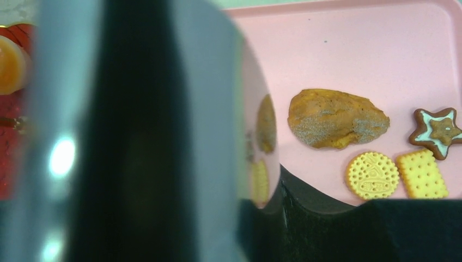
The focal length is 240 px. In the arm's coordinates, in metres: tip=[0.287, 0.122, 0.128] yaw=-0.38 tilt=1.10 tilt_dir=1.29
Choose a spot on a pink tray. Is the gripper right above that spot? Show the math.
Pink tray: at (374, 49)
Spot straight below the gripper: (253, 168)
Gap right in the picture ≈ 0.134 m
Gap up in the picture ≈ 0.125 m
Picture right, in the arm's axes = (cos(yaw), sin(yaw)) = (cos(-0.38), sin(-0.38)) = (0.929, -0.371)
Picture up, in the arm's axes = (-sin(yaw), cos(yaw)) = (0.371, 0.929)
Move = gap right * picture right + gap up * picture up = 0.134 * (0.929, -0.371) + 0.125 * (0.371, 0.929) = (0.171, 0.066) m
New position = tip + move = (0.287, 0.122) + (0.171, 0.066) = (0.458, 0.188) m
Distance to move = sqrt(0.171^2 + 0.066^2) = 0.183 m
Lined up (within 0.02 m)? 0.183 >= 0.02, so no
